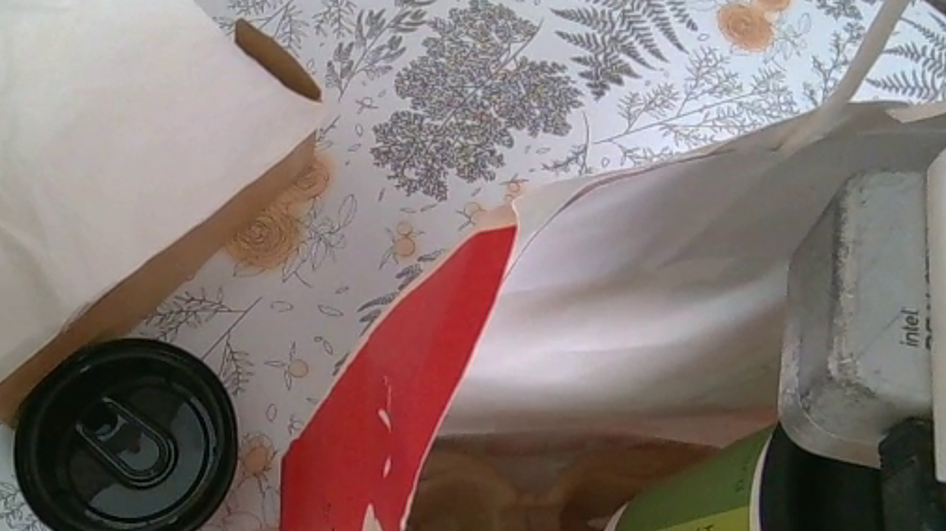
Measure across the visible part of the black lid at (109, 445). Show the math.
Real size ≈ 9.0 cm
Edges: (15, 445), (236, 445)
Apparent size = 236 − 15 = 221 px
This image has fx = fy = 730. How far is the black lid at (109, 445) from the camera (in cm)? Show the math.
Depth = focal length × real size ÷ apparent size = 730 × 9.0 ÷ 221 = 29.7 cm
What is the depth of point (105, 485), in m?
0.312
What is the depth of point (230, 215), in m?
0.345
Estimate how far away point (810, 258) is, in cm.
11.7
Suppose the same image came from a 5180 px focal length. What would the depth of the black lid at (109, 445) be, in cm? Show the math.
Depth = focal length × real size ÷ apparent size = 5180 × 9.0 ÷ 221 = 211.0 cm
